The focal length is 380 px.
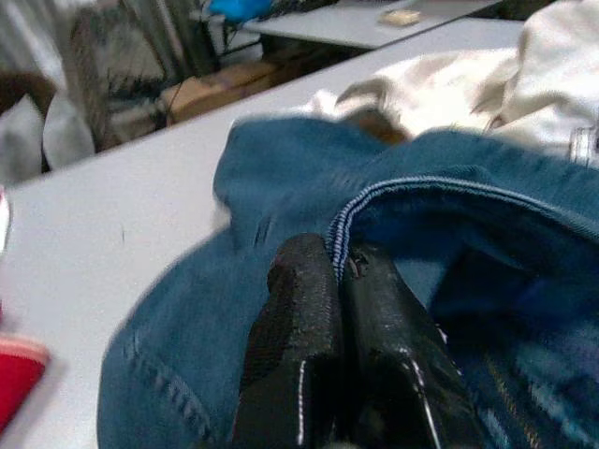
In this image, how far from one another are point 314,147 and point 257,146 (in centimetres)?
4.4

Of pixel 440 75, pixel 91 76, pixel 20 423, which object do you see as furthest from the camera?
pixel 91 76

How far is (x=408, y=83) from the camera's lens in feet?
1.262

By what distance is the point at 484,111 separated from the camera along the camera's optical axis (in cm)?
34.7

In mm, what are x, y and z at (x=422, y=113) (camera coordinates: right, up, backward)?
(111, 104, -353)

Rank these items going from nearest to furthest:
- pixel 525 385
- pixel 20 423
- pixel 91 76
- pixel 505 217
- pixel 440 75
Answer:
pixel 505 217 < pixel 525 385 < pixel 20 423 < pixel 440 75 < pixel 91 76

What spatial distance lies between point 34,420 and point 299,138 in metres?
0.264

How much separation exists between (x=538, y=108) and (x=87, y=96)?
49.03 inches

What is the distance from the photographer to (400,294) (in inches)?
2.67

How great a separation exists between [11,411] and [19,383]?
0.055 ft

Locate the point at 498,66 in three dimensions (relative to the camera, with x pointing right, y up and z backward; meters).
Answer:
(0.199, 0.162, -0.384)

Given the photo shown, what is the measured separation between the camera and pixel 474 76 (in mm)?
392

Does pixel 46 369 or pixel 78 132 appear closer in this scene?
pixel 46 369

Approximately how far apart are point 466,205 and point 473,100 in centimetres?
31.2

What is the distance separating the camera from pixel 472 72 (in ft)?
1.305

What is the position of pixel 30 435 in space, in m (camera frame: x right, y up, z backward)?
(-0.176, -0.135, -0.244)

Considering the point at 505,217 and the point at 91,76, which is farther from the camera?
the point at 91,76

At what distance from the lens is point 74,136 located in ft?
3.737

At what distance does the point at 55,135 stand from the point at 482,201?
132.8cm

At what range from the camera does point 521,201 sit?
3.80 inches

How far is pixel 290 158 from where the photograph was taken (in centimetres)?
27.0

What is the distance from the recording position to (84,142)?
115.8 cm

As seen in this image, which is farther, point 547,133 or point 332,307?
point 547,133
